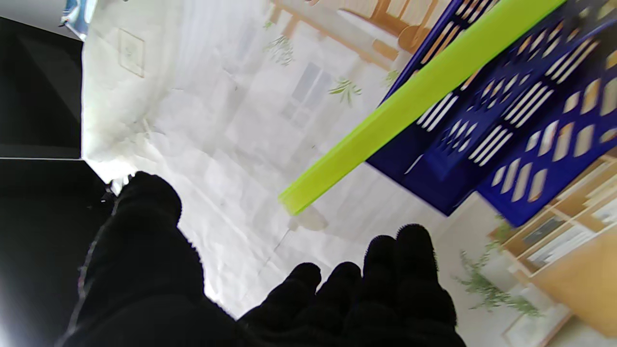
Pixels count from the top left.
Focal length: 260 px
What's the length of the vector from point (380, 183) to point (428, 224)? (in centimeters) A rough figure will do. -> 14 cm
Tell me the distance from the viewpoint to point (286, 28). (in centimeters) A rough figure will do. -> 67 cm
Is it the case that point (86, 240) is closer to the camera than point (380, 183)? (yes/no) -> No
Depth reading at point (136, 130)? (in centimeters) A rough figure will do. -> 95 cm
what is distance of point (48, 73) to the camera
(in centimeters) A rough figure will do. -> 361 cm
Which is nearer to us in this shot, point (428, 224) or point (223, 282)? -> Point (428, 224)
